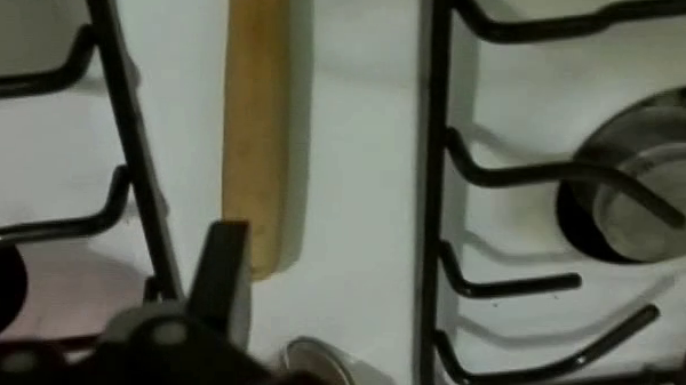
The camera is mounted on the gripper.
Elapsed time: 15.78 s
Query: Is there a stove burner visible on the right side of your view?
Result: Yes, there is.
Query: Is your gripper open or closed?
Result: It's hard to tell from this view.
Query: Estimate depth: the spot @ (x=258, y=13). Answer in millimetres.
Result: About 256 millimetres.
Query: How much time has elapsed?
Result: The elapsed time is 15.78 s.
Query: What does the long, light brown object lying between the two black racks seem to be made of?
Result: It seems to be made of wood.
